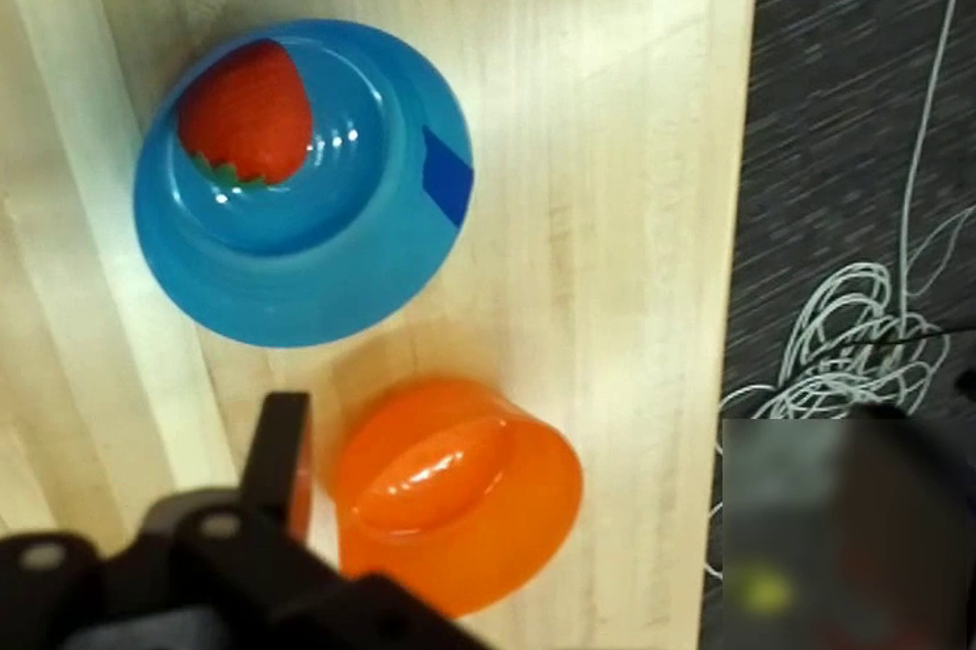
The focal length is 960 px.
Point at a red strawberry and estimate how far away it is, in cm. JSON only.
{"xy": [246, 116], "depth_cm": 31.2}
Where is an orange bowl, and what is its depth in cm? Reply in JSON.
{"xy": [456, 481], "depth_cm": 48.2}
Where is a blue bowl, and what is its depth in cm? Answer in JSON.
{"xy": [292, 260], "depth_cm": 38.7}
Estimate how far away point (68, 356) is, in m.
0.377
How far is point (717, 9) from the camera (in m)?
0.406
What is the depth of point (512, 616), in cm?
55.8
